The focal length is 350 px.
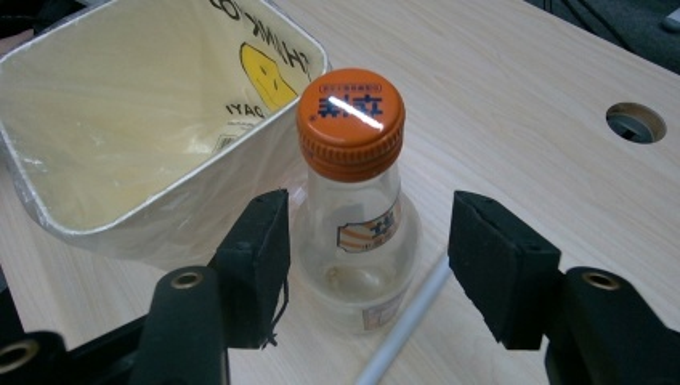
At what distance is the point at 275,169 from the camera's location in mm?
192

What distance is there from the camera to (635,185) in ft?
0.964

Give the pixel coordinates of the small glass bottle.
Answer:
(358,233)

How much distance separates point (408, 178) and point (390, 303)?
15.9cm

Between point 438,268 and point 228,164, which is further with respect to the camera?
point 438,268

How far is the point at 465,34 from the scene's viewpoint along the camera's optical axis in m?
0.396

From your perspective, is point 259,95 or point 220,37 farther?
point 259,95

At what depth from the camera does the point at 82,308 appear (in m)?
0.277

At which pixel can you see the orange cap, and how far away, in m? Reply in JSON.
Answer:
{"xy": [350, 121], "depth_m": 0.086}

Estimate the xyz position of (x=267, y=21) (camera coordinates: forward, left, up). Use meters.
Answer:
(0.221, 0.046, 0.108)

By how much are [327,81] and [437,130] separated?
262 mm

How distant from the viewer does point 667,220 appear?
0.911 feet

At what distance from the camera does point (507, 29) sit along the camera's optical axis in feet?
1.300

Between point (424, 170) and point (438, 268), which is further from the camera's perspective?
point (424, 170)

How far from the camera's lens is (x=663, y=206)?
28.4 centimetres

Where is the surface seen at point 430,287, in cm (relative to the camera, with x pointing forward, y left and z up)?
(26.6, -7.0, -7.3)

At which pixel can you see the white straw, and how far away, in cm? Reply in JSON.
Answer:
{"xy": [401, 326], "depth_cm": 25.4}

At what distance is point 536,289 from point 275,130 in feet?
0.440

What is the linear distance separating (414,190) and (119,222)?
22.6cm

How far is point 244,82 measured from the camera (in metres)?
0.318
